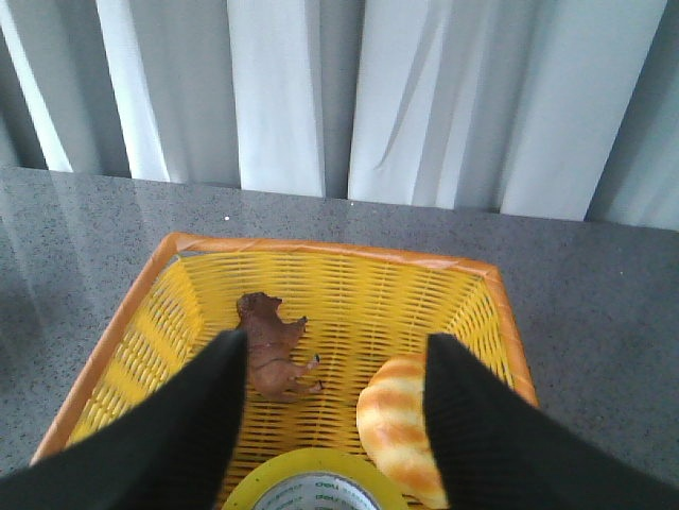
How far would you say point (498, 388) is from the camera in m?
0.088

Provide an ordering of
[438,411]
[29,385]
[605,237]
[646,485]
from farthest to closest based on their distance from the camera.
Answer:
[605,237]
[29,385]
[438,411]
[646,485]

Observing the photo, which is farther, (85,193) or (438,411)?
(85,193)

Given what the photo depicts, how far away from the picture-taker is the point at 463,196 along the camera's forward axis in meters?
0.638

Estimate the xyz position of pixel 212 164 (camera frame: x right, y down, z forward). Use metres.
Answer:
(-0.156, -0.099, 0.661)

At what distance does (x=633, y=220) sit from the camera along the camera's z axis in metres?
0.610

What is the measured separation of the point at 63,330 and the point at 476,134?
457 millimetres

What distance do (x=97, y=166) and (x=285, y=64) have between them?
303 mm

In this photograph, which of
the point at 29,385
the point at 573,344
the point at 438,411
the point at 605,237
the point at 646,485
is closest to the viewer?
the point at 646,485

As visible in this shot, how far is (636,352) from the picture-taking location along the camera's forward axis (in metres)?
0.466

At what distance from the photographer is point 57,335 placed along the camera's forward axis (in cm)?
45.5

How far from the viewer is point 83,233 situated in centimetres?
56.0

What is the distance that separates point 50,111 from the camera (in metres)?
0.596

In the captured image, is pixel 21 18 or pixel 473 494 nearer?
pixel 473 494

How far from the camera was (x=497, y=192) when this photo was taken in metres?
0.634

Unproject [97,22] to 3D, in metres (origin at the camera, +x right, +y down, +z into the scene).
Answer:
(-0.250, -0.230, 0.553)

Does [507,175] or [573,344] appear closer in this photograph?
[573,344]

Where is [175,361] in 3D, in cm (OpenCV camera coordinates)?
(-12.5, 9.2, 40.7)

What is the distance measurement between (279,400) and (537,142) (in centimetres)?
37.9

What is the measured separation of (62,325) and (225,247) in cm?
16.4

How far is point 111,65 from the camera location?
552mm

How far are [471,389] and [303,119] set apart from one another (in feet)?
1.680

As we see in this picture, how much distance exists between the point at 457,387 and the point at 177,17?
0.546m
